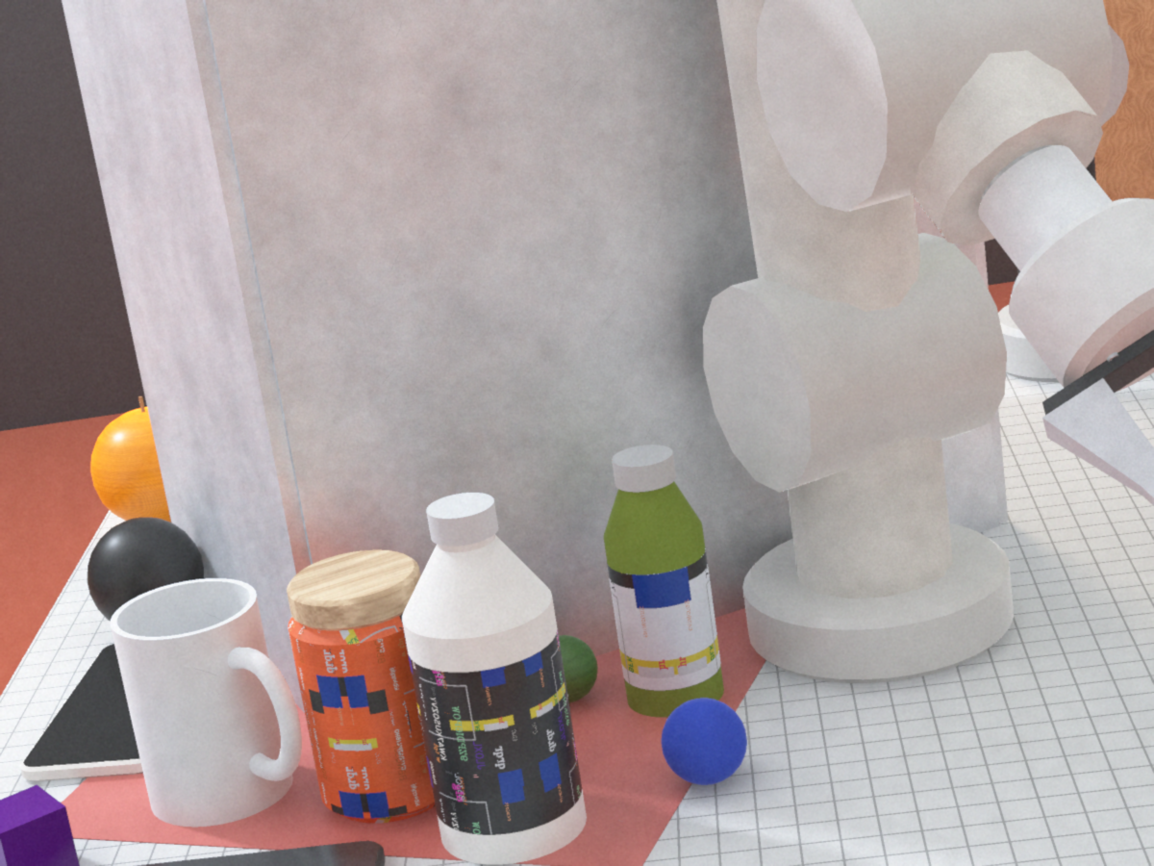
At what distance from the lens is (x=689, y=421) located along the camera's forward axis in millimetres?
1239

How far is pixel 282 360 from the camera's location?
44.74 inches

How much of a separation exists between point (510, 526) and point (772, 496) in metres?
0.153

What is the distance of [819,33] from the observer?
3.238 ft

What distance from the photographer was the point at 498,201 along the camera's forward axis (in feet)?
3.816

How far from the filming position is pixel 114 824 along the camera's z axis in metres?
1.145

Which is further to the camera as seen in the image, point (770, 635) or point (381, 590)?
point (770, 635)

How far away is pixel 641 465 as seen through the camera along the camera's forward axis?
1.138 meters

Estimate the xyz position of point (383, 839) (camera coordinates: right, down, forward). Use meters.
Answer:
(-0.090, 0.188, 1.092)

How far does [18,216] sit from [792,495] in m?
3.446

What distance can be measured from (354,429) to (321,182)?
12.4cm

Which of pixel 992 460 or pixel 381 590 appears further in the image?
pixel 992 460

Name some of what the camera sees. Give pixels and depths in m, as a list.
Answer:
- jar (361, 684): 1.077 m
- mug (206, 702): 1.109 m

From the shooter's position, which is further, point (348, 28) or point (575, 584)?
point (575, 584)

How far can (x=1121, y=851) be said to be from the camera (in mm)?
992

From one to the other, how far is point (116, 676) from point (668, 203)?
0.400m

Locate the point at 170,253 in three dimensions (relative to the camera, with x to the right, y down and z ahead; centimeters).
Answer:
(-21.3, -9.4, 124.1)

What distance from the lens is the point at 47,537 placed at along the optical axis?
12.918 feet
